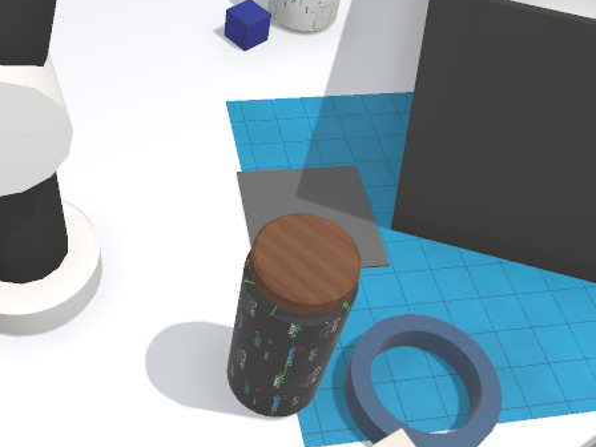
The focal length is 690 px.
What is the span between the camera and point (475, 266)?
58.1cm

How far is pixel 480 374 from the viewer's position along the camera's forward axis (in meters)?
0.49

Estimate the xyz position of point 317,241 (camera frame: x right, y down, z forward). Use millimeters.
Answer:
(10, 10, 381)

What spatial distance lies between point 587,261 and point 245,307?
31.5cm

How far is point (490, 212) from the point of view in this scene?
0.55m

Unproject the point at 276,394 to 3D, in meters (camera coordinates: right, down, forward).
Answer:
(-0.014, 0.108, 0.437)

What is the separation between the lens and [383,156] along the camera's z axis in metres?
0.65

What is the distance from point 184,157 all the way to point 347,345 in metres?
0.22

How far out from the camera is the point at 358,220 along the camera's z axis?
590 mm

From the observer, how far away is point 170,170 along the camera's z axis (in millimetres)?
595

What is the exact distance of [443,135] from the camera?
505 mm

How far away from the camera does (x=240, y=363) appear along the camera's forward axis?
1.426ft
